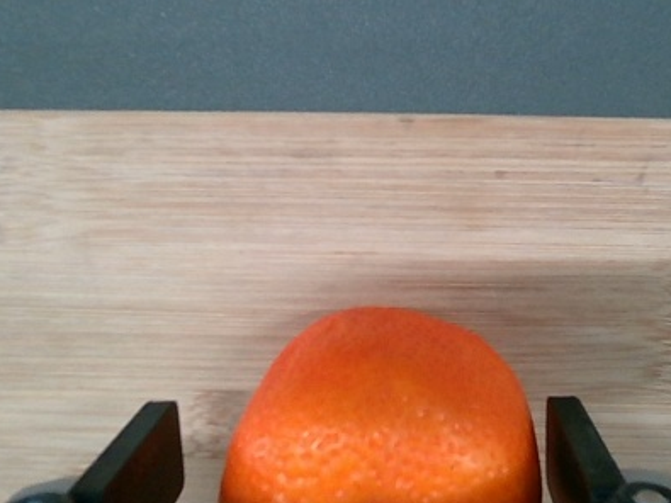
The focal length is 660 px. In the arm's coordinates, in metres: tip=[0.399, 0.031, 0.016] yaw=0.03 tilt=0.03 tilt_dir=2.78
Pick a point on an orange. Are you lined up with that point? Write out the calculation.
Orange: pixel (381, 476)
Spot straight below the gripper: (366, 444)
Offset right in the image ≈ 0.007 m
Offset up in the image ≈ 0.016 m, ignoring height (the point only appears below the landing spot because of the viewpoint)
Image right, in the arm's axes = (cos(yaw), sin(yaw)) = (cos(0.03), sin(0.03)) = (1.000, 0.030)
Image up, in the arm's axes = (-sin(yaw), cos(yaw)) = (-0.030, 1.000)
Move = offset right × image right + offset up × image up = 0.007 × (1.000, 0.030) + 0.016 × (-0.030, 1.000) = (0.007, 0.016) m
New position = tip + move = (0.399, 0.031) + (0.007, 0.016) = (0.406, 0.047) m
Length of the move = √(0.007² + 0.016²) = 0.017 m
Lined up (within 0.02 m)? 0.017 < 0.02, so yes
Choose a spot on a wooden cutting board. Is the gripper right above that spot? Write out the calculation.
Wooden cutting board: pixel (68, 269)
Spot straight below the gripper: (366, 444)
Offset right in the image ≈ -0.078 m
Offset up in the image ≈ 0.043 m
Image right, in the arm's axes = (cos(yaw), sin(yaw)) = (cos(0.03), sin(0.03)) = (1.000, 0.030)
Image up, in the arm's axes = (-sin(yaw), cos(yaw)) = (-0.030, 1.000)
Move = offset right × image right + offset up × image up = -0.078 × (1.000, 0.030) + 0.043 × (-0.030, 1.000) = (-0.079, 0.041) m
New position = tip + move = (0.399, 0.031) + (-0.079, 0.041) = (0.320, 0.072) m
Length of the move = √((-0.079)² + 0.041²) = 0.089 m
Lined up (within 0.02 m)? 0.089 ≥ 0.02, so no
